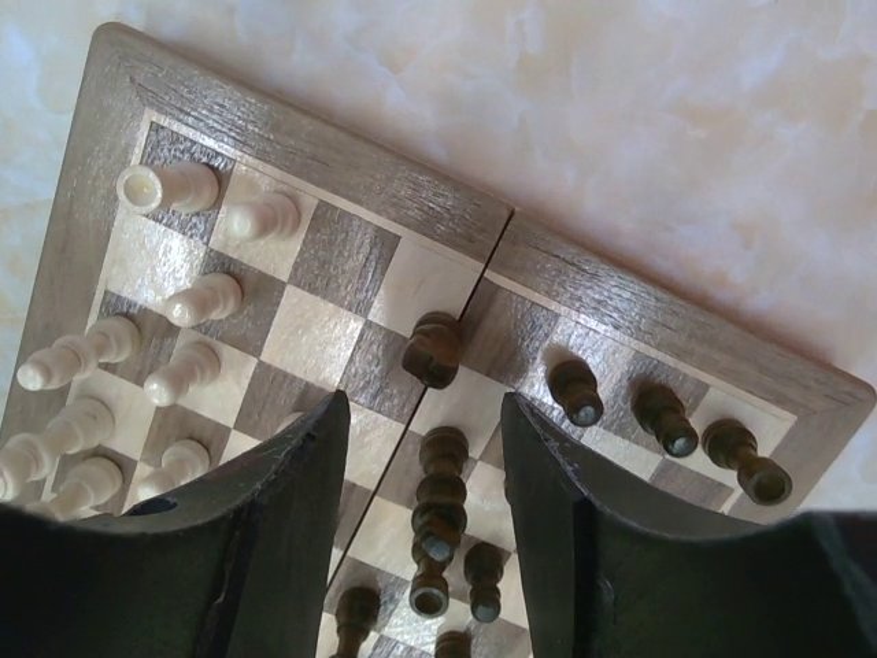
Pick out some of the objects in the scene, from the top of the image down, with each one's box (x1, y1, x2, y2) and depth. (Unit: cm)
1. wooden chess board: [0, 26, 874, 658]; 18.0 cm
2. white chess piece: [116, 162, 219, 214]; 15.9 cm
3. white chess piece: [226, 192, 300, 241]; 15.9 cm
4. white chess piece: [164, 273, 243, 328]; 17.1 cm
5. dark brown chess piece: [402, 313, 463, 389]; 15.0 cm
6. white chess piece: [16, 315, 141, 391]; 18.1 cm
7. white chess piece: [144, 341, 221, 407]; 18.2 cm
8. dark brown chess piece: [547, 359, 604, 428]; 17.1 cm
9. dark brown chess piece: [633, 385, 699, 458]; 17.6 cm
10. white chess piece: [0, 398, 115, 500]; 19.1 cm
11. dark brown chess piece: [703, 419, 792, 506]; 17.8 cm
12. dark brown chess piece: [411, 428, 469, 562]; 14.8 cm
13. white chess piece: [137, 439, 210, 500]; 19.5 cm
14. white chess piece: [27, 456, 123, 521]; 19.9 cm
15. dark brown chess piece: [410, 541, 449, 618]; 17.8 cm
16. dark brown chess piece: [465, 543, 504, 624]; 19.8 cm
17. dark brown chess piece: [333, 587, 380, 658]; 20.9 cm

